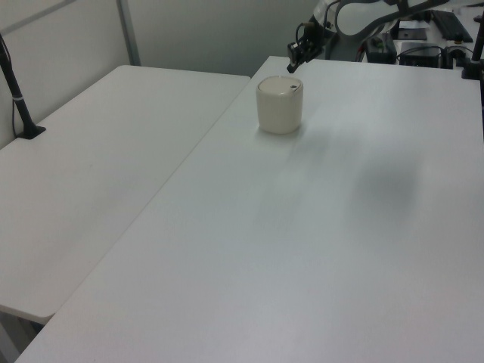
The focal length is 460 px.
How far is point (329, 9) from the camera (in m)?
1.114
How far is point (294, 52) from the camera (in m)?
1.210
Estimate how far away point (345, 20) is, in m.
1.004
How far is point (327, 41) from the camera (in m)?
1.197
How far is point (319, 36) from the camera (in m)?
1.174
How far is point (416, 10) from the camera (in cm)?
93.3
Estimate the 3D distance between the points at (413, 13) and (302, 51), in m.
0.345
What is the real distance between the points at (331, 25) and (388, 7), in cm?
20.2
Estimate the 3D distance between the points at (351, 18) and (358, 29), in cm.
2.8
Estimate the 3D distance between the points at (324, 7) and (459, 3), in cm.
31.8
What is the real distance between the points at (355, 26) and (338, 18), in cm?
4.5
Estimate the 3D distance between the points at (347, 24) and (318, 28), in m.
0.164
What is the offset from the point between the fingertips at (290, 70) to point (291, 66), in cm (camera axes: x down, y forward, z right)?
-0.4, -2.7, 0.1
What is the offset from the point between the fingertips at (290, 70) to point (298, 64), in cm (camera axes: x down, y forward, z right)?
-1.0, -2.7, 2.0
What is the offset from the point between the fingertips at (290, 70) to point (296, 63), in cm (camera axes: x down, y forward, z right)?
-0.9, -4.0, 1.5
